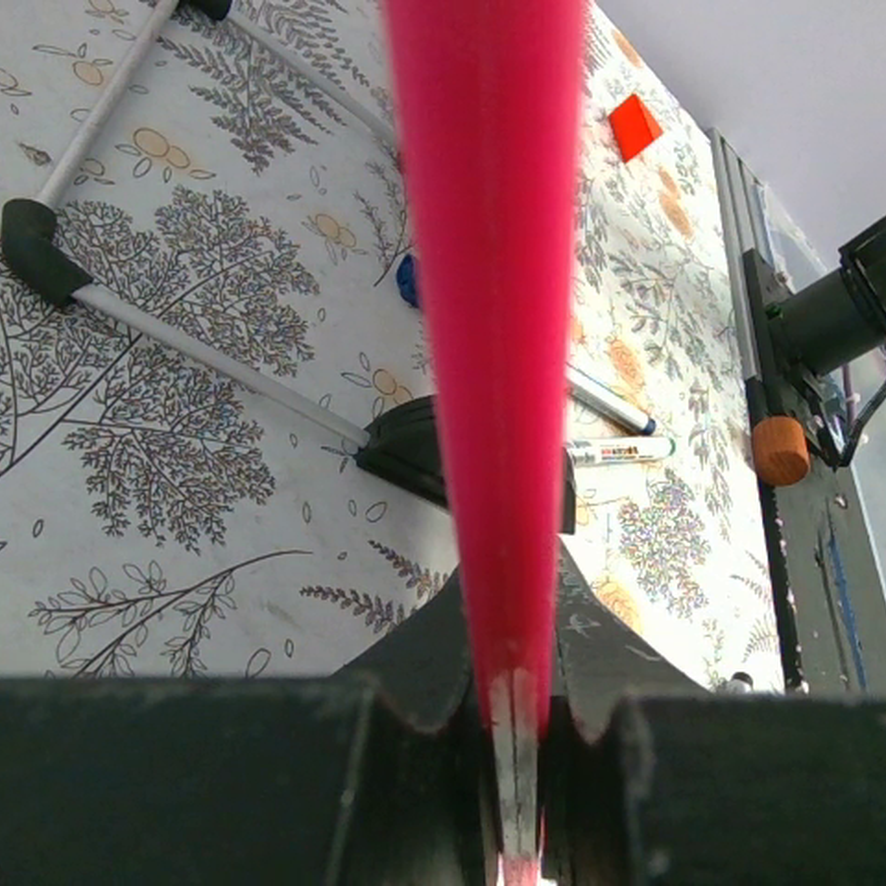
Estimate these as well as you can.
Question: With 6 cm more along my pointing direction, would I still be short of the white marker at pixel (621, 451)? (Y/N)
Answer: Y.

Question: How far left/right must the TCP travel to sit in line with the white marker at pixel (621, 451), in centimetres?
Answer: I'd say 4.1 cm right.

